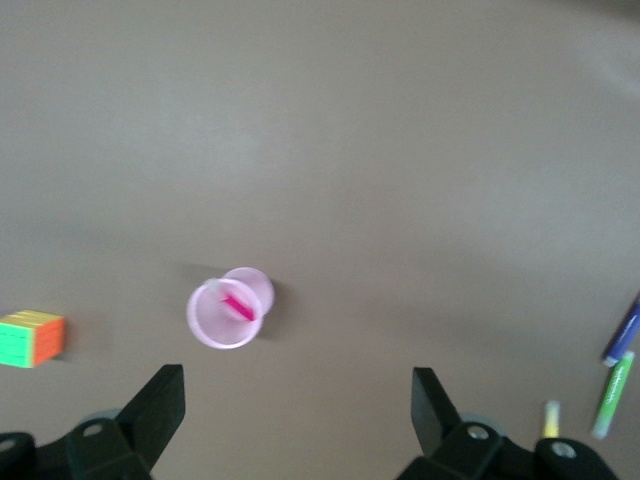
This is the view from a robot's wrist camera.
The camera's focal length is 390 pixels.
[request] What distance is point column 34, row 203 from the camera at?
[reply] approximately 57.7 cm
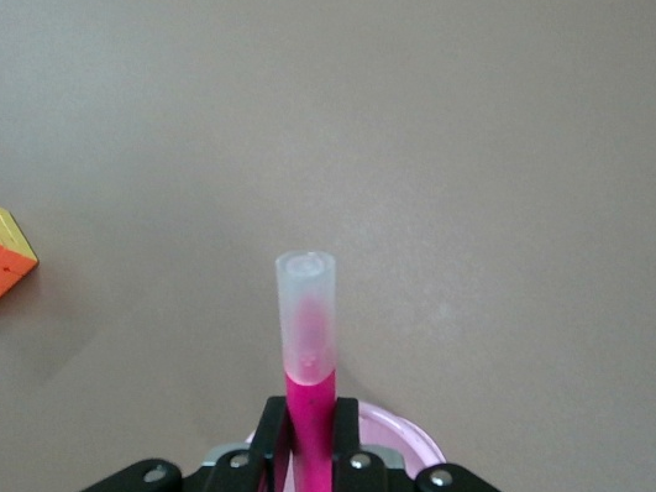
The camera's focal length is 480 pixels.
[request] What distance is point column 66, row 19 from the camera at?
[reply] approximately 44.2 cm
